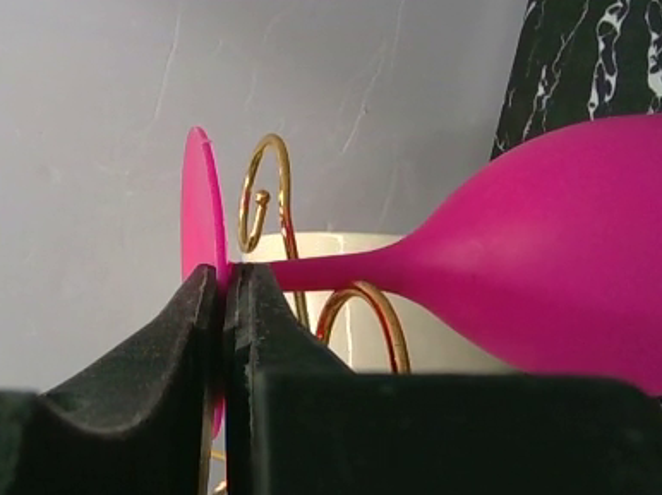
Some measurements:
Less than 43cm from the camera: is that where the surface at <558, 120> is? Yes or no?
No
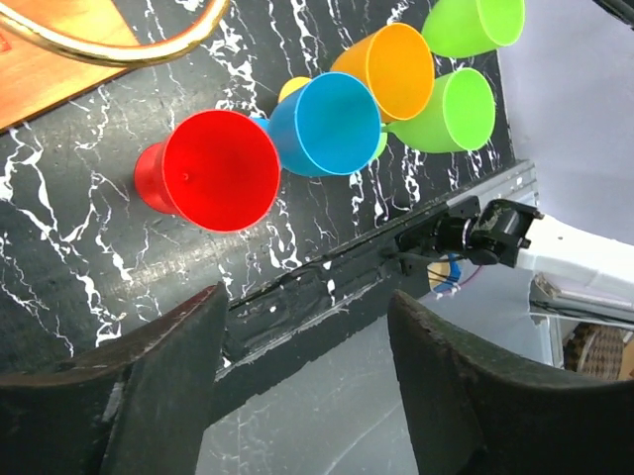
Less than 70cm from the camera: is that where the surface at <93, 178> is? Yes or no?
Yes
